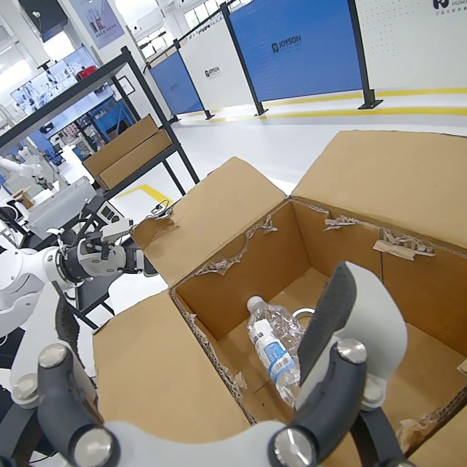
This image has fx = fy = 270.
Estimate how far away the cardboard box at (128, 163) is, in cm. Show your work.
True size ≈ 29.9 cm
Edges: (100, 184), (167, 135)
Apparent size = √((167 - 100)² + (184 - 135)²) = 83 px
Distance = focal length × true size / apparent size = 270 × 29.9 / 83 = 97.3 cm
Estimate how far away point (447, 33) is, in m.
1.399
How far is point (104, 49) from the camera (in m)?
3.294
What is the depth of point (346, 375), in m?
0.067
